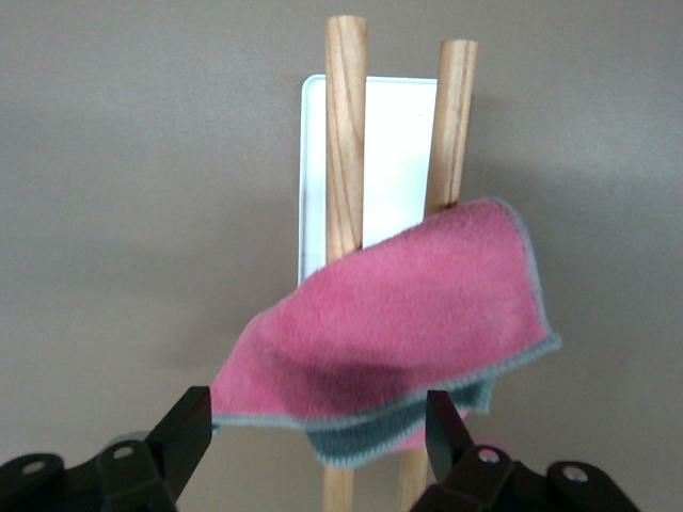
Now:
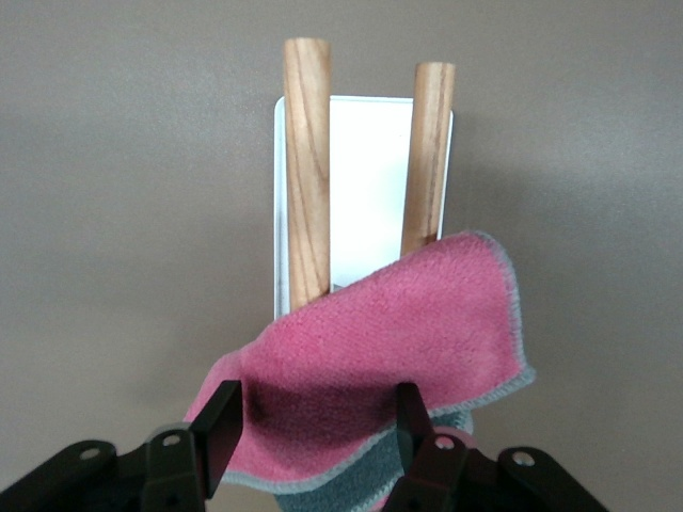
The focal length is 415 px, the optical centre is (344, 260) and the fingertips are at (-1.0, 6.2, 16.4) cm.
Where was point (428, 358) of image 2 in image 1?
[454, 314]
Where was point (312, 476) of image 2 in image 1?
[341, 416]
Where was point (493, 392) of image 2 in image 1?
[521, 354]
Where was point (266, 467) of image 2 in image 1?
[300, 406]
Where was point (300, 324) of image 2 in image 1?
[337, 275]
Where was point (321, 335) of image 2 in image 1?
[356, 285]
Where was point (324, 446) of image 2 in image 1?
[352, 391]
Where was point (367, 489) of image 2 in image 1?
[392, 429]
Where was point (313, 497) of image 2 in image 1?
[343, 434]
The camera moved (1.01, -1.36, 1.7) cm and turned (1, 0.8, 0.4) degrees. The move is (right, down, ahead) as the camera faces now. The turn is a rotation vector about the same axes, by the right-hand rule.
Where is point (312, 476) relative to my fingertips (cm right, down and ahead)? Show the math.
Same point in image 1: (341, 416)
Lens distortion: small
With the camera's turn undone = (341, 416) rotated by (-1, -0.8, -0.4) degrees = (336, 424)
Parallax in y = 424 − 476 = -52 px
Pixels from centre = 424 − 260 = 164 px
Depth = (focal length × move down − pixels from centre × move ahead) ÷ parallax = (415 × (-1.36) − 164 × 1.7) ÷ (-52) = (-564.4 − 278.8) ÷ (-52) = -843.2 ÷ (-52) = 16.2 cm
Right of the camera = (x − centre x) × depth ÷ focal length = (312 − 344) × 16.2 ÷ 415 = -1.2 cm
Down from the camera = (y − centre y) × depth ÷ focal length = (476 − 260) × 16.2 ÷ 415 = 8.4 cm
From the fingertips = (right, down, depth) − fingertips = (-1.2, 8.4, 16.2) − (-1.0, 6.2, 16.4) = (-0.2, 2.2, -0.2) cm
Between the fingers? no
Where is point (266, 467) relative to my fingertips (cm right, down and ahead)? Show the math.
Same point in image 1: (300, 406)
Lens distortion: small
With the camera's turn undone = (300, 406) rotated by (-1, -0.8, -0.4) degrees = (295, 415)
Parallax in y = 415 − 467 = -52 px
Pixels from centre = 415 − 260 = 155 px
Depth = (focal length × move down − pixels from centre × move ahead) ÷ parallax = (415 × (-1.36) − 155 × 1.7) ÷ (-52) = (-564.4 − 263.5) ÷ (-52) = -827.9 ÷ (-52) = 15.9 cm
Right of the camera = (x − centre x) × depth ÷ focal length = (266 − 344) × 15.9 ÷ 415 = -3.0 cm
Down from the camera = (y − centre y) × depth ÷ focal length = (467 − 260) × 15.9 ÷ 415 = 7.9 cm
From the fingertips = (right, down, depth) − fingertips = (-3.0, 7.9, 15.9) − (-1.0, 6.2, 16.4) = (-2.0, 1.7, -0.5) cm
Between the fingers? maybe
